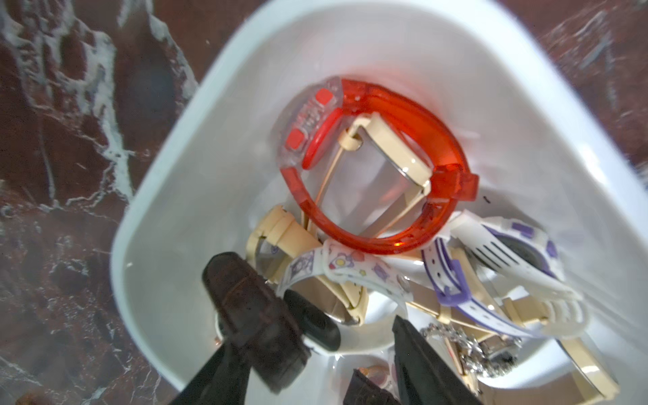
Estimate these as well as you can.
camera-to-surface at 163,246 distance: 4 in
camera-to-surface at 305,25 distance: 2 in
camera-to-surface at 505,333 distance: 4 in
